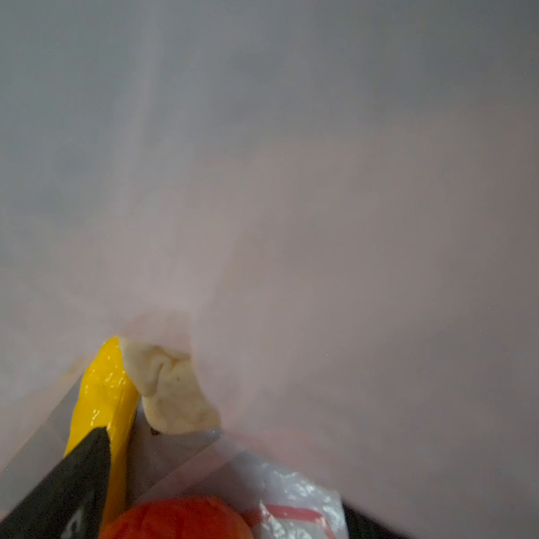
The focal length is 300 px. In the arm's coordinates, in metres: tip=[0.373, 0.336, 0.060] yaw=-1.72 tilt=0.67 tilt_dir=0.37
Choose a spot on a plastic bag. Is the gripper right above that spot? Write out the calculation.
Plastic bag: pixel (367, 189)
Spot straight below the gripper: (259, 397)
Offset right in the picture ≈ 0.049 m
Offset up in the picture ≈ 0.085 m
Picture right, in the arm's axes = (cos(yaw), sin(yaw)) = (cos(-1.72), sin(-1.72)) = (-0.149, -0.989)
Picture up, in the arm's axes = (-sin(yaw), cos(yaw)) = (0.989, -0.149)
Move = offset right × picture right + offset up × picture up = 0.049 × (-0.149, -0.989) + 0.085 × (0.989, -0.149) = (0.077, -0.061) m
Goal = tip + move = (0.373, 0.336) + (0.077, -0.061) = (0.450, 0.275) m
Length of the move = √(0.077² + (-0.061)²) = 0.098 m
Lined up (within 0.02 m)? 0.098 ≥ 0.02, so no
